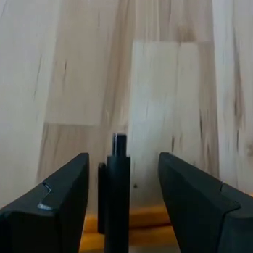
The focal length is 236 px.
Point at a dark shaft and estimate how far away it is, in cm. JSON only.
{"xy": [117, 195], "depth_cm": 9.7}
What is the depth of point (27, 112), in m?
0.126
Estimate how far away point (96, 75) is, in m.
0.128
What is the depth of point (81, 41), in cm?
13.4
